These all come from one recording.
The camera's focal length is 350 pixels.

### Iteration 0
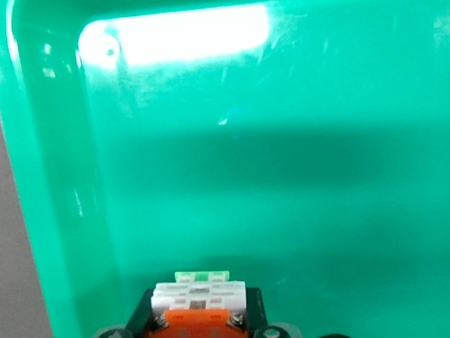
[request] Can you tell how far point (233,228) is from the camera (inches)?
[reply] 6.9 in.
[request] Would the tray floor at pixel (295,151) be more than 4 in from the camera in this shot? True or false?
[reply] True.

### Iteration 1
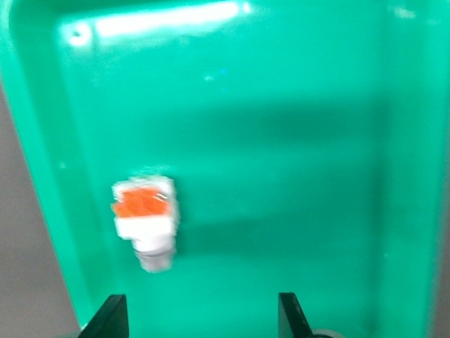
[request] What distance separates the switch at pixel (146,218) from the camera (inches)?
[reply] 9.0 in.
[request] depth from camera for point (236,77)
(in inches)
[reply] 9.1 in.
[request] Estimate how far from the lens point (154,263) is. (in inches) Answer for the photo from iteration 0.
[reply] 7.1 in.
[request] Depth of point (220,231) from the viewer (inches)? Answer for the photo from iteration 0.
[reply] 6.9 in.
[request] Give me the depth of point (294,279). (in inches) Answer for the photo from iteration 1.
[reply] 10.8 in.
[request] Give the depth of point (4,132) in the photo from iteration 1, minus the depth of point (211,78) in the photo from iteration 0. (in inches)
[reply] 3.2 in.
